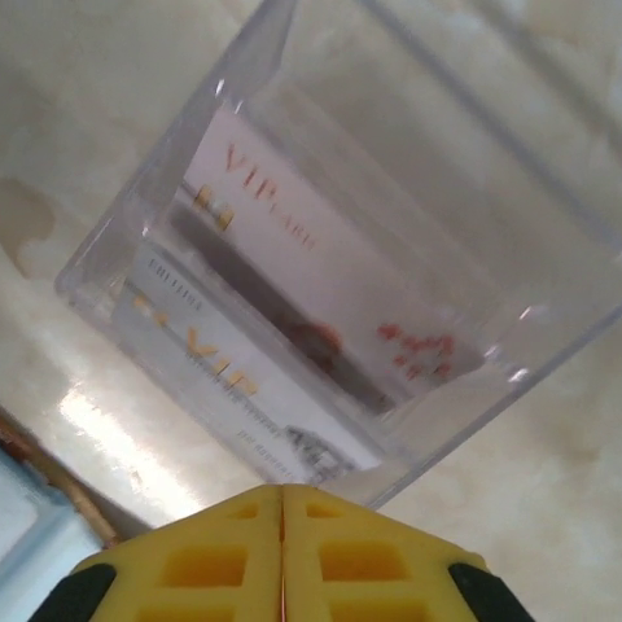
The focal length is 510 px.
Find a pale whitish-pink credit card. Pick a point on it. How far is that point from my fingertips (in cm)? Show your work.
Where the fingertips would meet: at (284, 509), depth ≈ 9.3 cm
Pale whitish-pink credit card: at (264, 210), depth ≈ 12.5 cm
Ahead = object depth - fingertip depth = 12.5 - 9.3 = 3.2 cm
Right of the fingertips ≈ -0.5 cm
Down from the fingertips ≈ -6.1 cm
Distance = √(ahead² + right² + down²) = √(3.2² + (-0.5)² + (-6.1)²) = 6.9 cm
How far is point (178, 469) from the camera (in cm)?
18.7
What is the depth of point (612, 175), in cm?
16.4
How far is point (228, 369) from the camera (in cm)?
14.7
